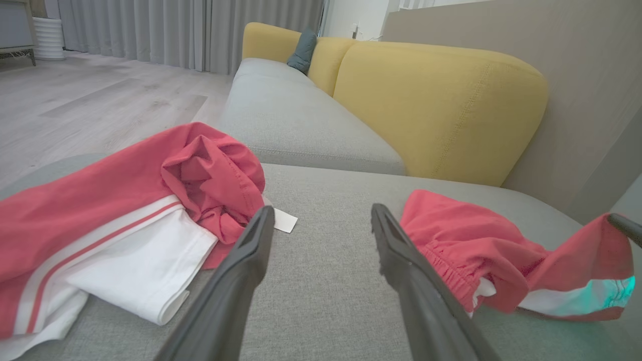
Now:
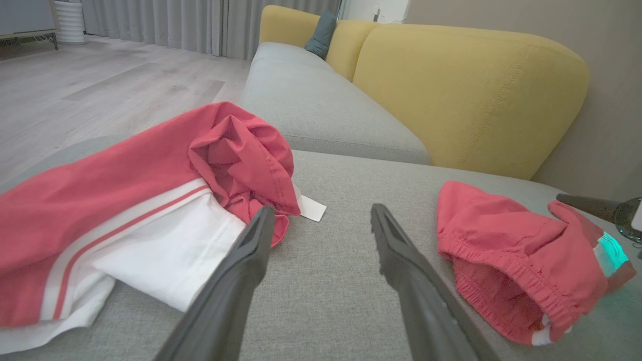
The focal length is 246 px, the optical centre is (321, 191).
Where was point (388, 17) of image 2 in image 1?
[366, 35]
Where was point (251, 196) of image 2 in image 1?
[222, 211]
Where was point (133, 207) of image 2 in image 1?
[106, 224]
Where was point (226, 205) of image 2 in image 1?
[198, 220]
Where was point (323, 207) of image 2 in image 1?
[294, 219]
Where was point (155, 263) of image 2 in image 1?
[126, 277]
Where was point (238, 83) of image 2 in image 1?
[221, 98]
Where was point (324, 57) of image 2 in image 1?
[305, 72]
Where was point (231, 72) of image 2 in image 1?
[214, 87]
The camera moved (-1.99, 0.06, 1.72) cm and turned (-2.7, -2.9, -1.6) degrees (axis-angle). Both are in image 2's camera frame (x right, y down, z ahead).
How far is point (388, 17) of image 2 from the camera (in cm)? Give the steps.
Match in image 1: (366, 35)
Lens distortion: small
Corrected for the turn = (366, 35) rotated by (2.7, 2.9, 1.6) degrees = (385, 18)
Shift in x = 385 - 388 = -3 px, too small to triangulate
Depth ~ 183.7 cm
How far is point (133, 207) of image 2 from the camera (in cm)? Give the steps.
Match in image 1: (106, 224)
Lens distortion: too large to triangulate
Depth ~ 18.8 cm
